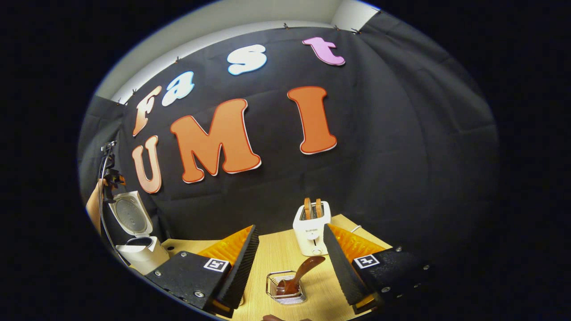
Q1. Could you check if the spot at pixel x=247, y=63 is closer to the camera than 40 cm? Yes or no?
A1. No.

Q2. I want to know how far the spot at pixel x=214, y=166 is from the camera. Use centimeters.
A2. 48.9 cm.

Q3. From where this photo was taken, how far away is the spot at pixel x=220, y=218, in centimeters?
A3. 53.5 cm.

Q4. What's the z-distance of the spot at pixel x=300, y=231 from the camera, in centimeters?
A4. 37.7 cm.

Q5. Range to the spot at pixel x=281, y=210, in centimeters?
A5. 56.7 cm.

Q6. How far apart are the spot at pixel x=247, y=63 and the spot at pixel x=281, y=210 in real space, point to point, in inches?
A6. 29.7 in.

